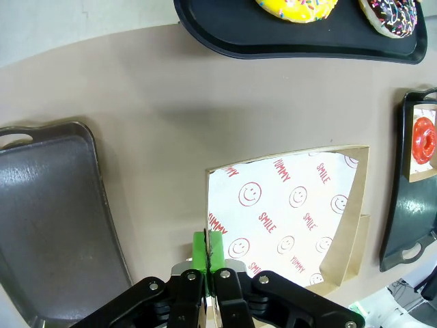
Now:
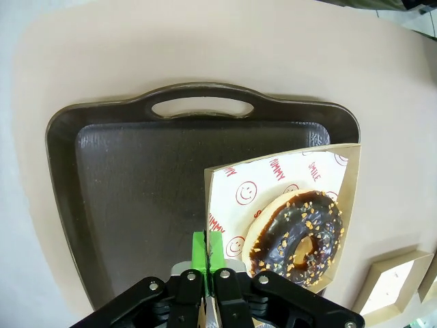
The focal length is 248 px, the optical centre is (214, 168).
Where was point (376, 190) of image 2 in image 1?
[155, 180]
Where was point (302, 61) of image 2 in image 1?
[60, 93]
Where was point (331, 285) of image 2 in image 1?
[153, 269]
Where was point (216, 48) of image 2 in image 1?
[13, 102]
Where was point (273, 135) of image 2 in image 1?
[50, 150]
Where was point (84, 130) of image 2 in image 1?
out of view
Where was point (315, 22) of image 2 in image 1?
[67, 60]
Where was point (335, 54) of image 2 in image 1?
[84, 78]
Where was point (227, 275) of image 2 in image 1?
on the gripper
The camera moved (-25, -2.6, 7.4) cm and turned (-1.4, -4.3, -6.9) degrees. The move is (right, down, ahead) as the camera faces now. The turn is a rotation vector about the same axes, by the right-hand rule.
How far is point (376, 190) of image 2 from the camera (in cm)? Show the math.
In image 1: (155, 180)
Lens distortion: too large to triangulate
Depth ≈ 25.5 cm
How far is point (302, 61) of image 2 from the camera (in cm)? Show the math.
In image 1: (60, 93)
Lens distortion: too large to triangulate
Depth ≈ 20.8 cm
